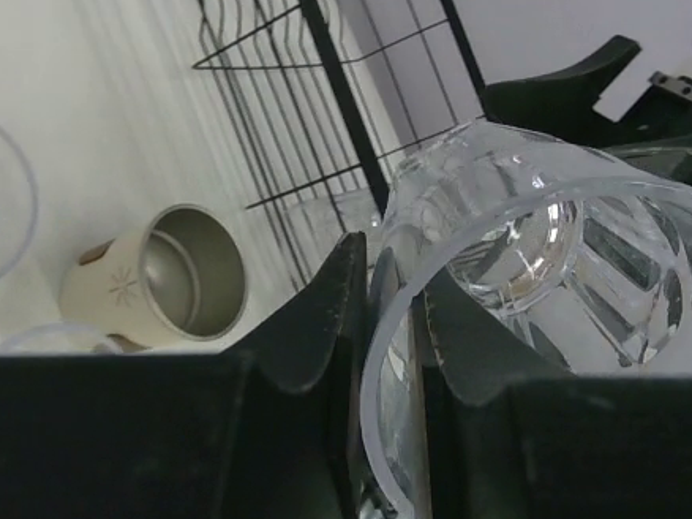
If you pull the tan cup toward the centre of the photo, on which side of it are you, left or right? Right
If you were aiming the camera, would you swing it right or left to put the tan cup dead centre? Left
